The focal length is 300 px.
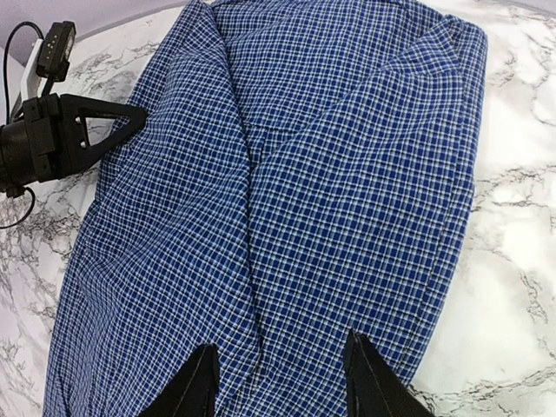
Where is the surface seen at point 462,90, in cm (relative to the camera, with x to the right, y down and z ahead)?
(12.9, -7.8, 16.2)

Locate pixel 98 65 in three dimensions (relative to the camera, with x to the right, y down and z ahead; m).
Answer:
(-0.235, -0.192, 0.331)

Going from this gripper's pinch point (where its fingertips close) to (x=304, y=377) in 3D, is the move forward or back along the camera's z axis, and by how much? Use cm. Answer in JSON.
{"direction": "forward", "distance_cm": 6.8}

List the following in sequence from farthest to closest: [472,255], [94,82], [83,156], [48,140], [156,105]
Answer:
[94,82]
[156,105]
[83,156]
[48,140]
[472,255]

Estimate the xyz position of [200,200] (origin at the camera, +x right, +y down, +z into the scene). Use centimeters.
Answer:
(-5.0, -0.5, 20.9)

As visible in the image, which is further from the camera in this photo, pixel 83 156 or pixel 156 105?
pixel 156 105

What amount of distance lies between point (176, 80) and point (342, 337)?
0.787 feet

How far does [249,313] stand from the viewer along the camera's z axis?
0.173 metres

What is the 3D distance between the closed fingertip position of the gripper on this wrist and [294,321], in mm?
82

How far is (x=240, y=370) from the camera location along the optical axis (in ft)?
0.533

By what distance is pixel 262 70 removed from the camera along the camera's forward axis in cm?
22.6

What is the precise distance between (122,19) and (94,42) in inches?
2.31

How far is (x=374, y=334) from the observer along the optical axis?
156 mm

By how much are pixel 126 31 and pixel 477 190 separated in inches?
17.42

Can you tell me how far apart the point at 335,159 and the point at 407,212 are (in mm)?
56

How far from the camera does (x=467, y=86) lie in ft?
0.548

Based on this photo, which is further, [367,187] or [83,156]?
[83,156]

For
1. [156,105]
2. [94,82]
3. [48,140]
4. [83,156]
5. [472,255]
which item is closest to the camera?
[472,255]

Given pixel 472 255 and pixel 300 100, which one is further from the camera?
pixel 300 100

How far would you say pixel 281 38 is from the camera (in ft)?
0.734

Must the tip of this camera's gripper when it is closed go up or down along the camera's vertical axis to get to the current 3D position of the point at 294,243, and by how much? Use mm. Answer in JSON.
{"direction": "up", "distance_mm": 29}

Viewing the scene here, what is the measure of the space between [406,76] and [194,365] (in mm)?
210

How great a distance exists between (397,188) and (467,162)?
49 millimetres

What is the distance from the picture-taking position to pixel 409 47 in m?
0.185

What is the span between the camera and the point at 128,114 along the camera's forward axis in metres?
0.235

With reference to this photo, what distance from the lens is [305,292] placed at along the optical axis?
0.175m

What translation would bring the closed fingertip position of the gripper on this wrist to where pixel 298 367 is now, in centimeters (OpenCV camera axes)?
(1.6, 4.6, 7.1)
